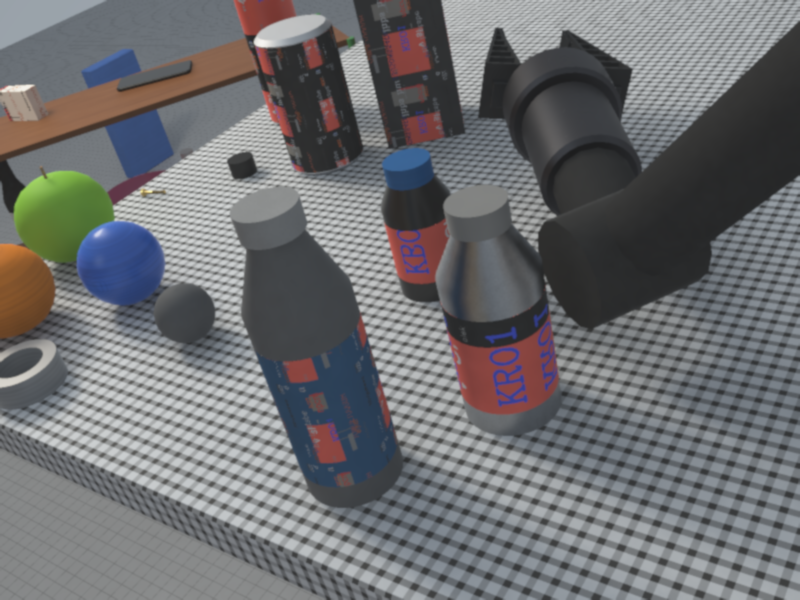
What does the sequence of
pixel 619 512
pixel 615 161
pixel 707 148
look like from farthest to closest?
pixel 615 161, pixel 619 512, pixel 707 148

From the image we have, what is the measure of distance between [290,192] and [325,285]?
0.138 feet

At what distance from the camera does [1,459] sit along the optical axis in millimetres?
1834

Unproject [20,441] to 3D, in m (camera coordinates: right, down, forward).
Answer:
(-0.238, 0.089, 0.542)

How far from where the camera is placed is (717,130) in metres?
0.348

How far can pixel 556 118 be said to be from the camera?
0.515m

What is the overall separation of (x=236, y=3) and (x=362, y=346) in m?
0.529

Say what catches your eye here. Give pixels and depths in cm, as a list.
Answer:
- ball (121,263): 59.9 cm

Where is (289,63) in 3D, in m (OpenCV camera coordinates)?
(-0.089, -0.190, 0.694)

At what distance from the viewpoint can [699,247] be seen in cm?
40.1

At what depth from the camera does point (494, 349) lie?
412 mm

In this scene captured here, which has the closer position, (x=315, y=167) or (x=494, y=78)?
(x=494, y=78)

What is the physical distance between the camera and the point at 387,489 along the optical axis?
429 mm

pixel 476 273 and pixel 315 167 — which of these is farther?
pixel 315 167

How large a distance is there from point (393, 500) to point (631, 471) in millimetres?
115

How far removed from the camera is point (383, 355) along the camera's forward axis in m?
0.522

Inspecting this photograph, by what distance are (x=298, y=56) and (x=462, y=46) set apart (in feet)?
1.031

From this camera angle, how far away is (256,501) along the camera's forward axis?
1.455 ft
